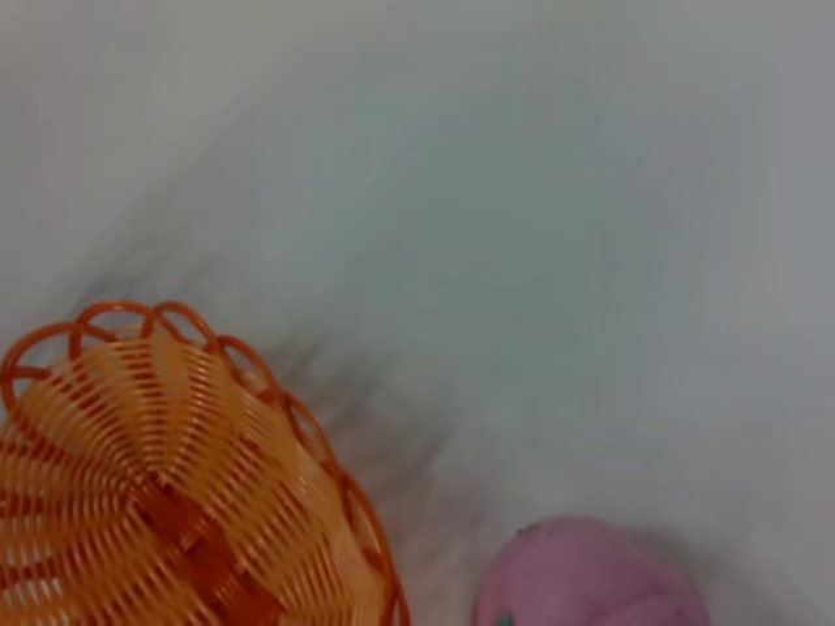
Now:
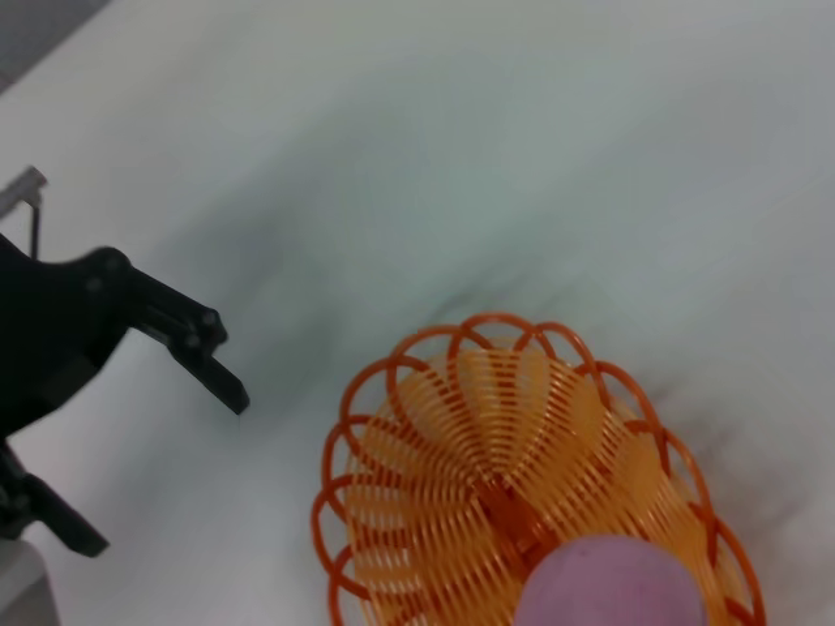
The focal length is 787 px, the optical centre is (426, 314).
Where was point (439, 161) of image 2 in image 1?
[60, 135]
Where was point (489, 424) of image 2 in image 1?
[138, 421]
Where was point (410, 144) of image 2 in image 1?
[26, 119]
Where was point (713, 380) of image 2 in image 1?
[356, 332]
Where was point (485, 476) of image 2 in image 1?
[139, 478]
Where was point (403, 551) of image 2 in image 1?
[53, 581]
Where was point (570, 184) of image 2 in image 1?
[204, 147]
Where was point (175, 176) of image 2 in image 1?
out of view
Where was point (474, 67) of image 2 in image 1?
[90, 26]
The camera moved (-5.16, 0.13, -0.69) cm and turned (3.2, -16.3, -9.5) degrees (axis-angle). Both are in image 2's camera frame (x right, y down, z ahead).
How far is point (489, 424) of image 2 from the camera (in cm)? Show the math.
Match in image 1: (138, 421)
Lens distortion: small
Corrected for the turn = (138, 421) rotated by (-3.2, 16.3, 9.5) degrees = (355, 430)
Disparity in x = 355 - 489 = -134 px
Pixels from centre = 355 - 426 = -71 px
Depth = (focal length * move right - pixels from centre * move ahead) / disparity = (787 * (-5.16) - (-71) * (-0.69)) / (-134) = (-4060.92 - 48.99) / (-134) = -4109.91 / (-134) = 30.7 cm
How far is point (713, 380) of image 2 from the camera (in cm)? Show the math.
Match in image 1: (356, 332)
Lens distortion: small
Corrected for the turn = (356, 332) rotated by (-3.2, 16.3, 9.5) degrees = (575, 384)
Disparity in x = 575 - 713 = -138 px
Pixels from centre = 575 - 426 = 149 px
Depth = (focal length * move right - pixels from centre * move ahead) / disparity = (787 * (-5.16) - 149 * (-0.69)) / (-138) = (-4060.92 - (-102.81)) / (-138) = -3958.11 / (-138) = 28.7 cm
